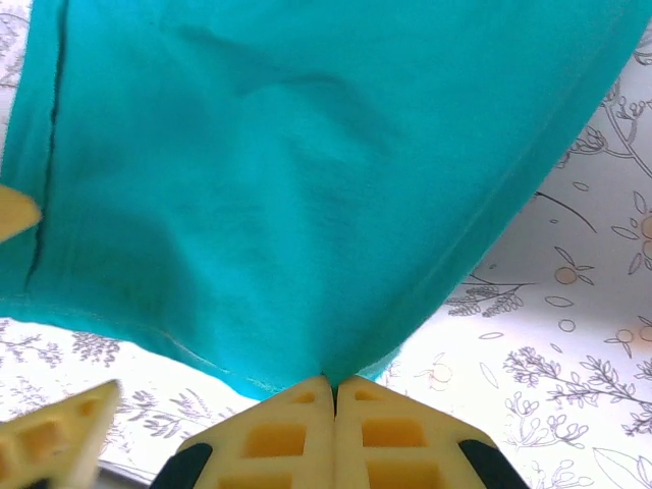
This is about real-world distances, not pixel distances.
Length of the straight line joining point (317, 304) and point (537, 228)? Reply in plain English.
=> The distance from point (317, 304) to point (537, 228) is 11.1 cm.
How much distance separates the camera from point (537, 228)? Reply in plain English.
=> The estimated depth of point (537, 228) from the camera is 18.6 cm.
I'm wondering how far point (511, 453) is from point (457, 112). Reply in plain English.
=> The distance separating point (457, 112) and point (511, 453) is roughly 16.3 cm.
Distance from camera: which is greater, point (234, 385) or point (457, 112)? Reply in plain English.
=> Seen from the camera, of point (234, 385) and point (457, 112) the further one is point (234, 385).
